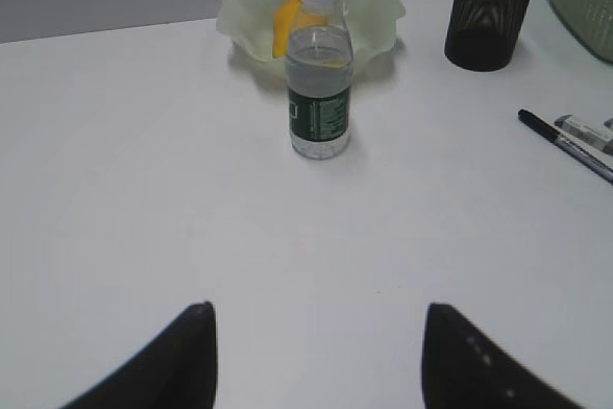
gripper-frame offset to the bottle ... 0.6 centimetres right, 3.1 centimetres up, 33.7 centimetres forward
